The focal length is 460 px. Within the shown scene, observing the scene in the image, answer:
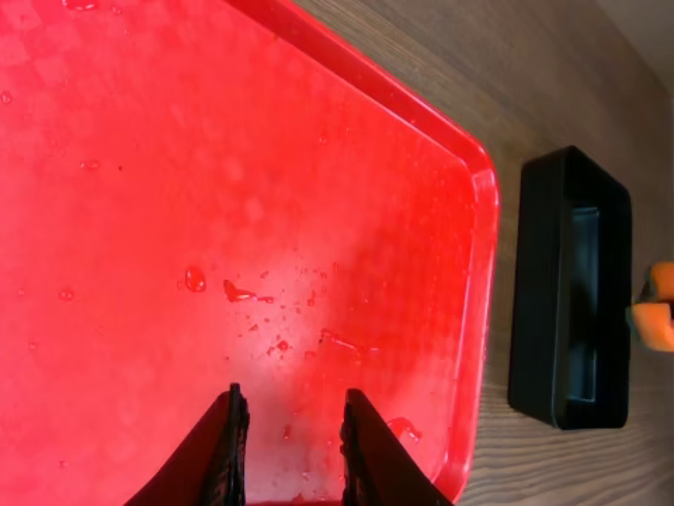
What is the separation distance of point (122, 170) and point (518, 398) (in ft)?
1.271

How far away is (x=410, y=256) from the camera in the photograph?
1.144 ft

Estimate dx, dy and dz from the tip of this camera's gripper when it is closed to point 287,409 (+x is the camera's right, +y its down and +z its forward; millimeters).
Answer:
(-20, 58, 171)

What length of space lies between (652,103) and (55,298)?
920 mm

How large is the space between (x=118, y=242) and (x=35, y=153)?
5.1 centimetres

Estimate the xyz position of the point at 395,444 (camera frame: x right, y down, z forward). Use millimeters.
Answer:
(9, 29, 70)

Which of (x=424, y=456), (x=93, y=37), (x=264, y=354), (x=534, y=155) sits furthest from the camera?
(x=534, y=155)

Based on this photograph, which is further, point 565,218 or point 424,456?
point 565,218

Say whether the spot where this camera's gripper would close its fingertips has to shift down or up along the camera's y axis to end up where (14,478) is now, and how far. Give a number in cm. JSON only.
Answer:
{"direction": "down", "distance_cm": 5.8}

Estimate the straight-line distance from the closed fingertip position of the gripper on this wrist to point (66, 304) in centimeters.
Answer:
14.5

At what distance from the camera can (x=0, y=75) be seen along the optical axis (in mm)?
177

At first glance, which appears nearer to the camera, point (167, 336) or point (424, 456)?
point (167, 336)

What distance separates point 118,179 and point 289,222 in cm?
10.2

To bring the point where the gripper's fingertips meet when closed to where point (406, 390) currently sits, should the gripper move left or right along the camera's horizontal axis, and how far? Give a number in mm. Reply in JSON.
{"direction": "right", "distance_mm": 60}

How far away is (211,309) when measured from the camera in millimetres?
236

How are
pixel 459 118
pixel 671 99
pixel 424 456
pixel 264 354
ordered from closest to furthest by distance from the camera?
pixel 264 354
pixel 424 456
pixel 459 118
pixel 671 99

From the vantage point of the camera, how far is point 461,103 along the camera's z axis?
0.413 metres

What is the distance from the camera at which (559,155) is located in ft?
1.469

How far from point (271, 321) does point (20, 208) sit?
0.455ft

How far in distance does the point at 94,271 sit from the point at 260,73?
0.484 ft

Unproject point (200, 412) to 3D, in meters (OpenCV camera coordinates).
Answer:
(-0.071, 0.082, 0.229)

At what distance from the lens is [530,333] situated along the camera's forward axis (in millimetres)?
433

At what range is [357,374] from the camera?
30.5 cm

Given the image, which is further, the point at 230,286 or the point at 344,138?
the point at 344,138

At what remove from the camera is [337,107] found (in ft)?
1.006

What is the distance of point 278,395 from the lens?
0.262 m

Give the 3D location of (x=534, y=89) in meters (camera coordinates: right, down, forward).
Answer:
(0.212, -0.177, 0.511)
